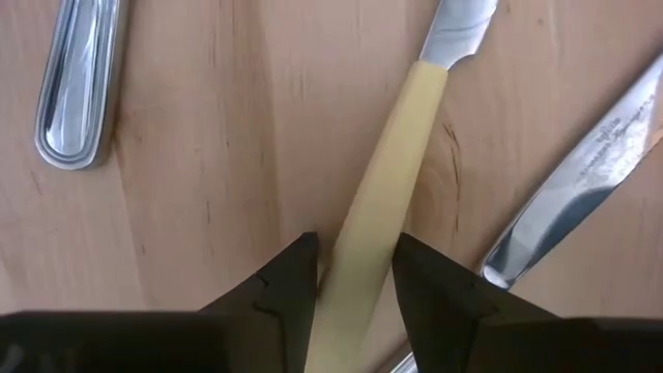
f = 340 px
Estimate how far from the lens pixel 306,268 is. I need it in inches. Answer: 3.1
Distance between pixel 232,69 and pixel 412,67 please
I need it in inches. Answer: 1.9
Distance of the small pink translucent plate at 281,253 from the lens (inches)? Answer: not in view
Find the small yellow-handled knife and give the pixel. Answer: 388,165
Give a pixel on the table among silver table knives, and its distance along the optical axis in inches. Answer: 76,84, 3.5 in
